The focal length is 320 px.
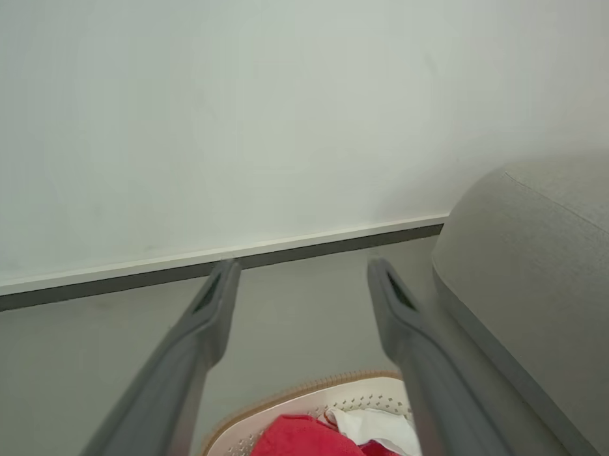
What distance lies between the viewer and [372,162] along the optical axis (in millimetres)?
695

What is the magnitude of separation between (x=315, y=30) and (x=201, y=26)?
175 millimetres

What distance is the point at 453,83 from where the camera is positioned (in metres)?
0.652

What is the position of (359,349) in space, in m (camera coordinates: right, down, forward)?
(0.104, 0.231, 0.589)

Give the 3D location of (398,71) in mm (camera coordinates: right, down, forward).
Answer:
(174, -289, 598)

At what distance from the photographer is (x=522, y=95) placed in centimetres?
73.1

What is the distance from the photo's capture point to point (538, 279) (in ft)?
1.409

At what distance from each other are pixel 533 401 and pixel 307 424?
14.55 inches

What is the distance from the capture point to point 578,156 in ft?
1.674

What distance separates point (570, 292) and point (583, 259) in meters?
0.043

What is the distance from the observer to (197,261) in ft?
2.187

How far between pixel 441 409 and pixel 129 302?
27.46 inches

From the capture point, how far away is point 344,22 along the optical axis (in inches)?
20.48

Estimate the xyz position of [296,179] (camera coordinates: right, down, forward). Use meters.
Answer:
(-0.015, -0.097, 0.654)

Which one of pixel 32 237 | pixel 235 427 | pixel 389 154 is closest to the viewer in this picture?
pixel 235 427

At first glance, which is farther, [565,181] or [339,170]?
[339,170]

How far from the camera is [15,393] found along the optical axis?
458mm

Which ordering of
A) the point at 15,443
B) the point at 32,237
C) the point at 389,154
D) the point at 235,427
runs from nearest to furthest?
the point at 235,427
the point at 15,443
the point at 32,237
the point at 389,154

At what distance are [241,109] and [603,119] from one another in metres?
0.998

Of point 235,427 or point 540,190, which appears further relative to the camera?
point 540,190

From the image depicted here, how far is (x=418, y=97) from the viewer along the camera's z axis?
2.114ft

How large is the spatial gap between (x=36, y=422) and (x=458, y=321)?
73.0 centimetres

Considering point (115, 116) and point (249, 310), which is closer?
point (115, 116)
